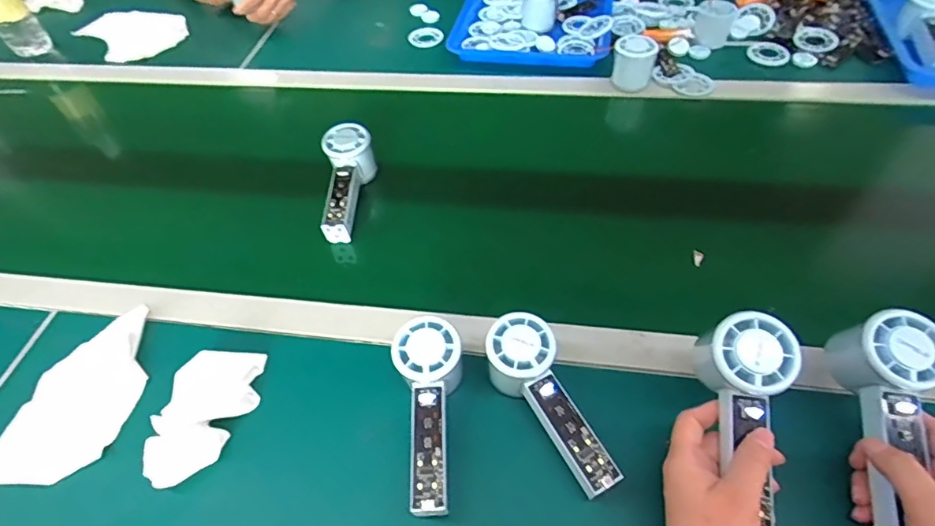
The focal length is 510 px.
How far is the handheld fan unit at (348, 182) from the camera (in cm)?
60.7
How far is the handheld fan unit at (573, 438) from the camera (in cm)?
41.5
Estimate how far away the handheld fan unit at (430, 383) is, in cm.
42.6
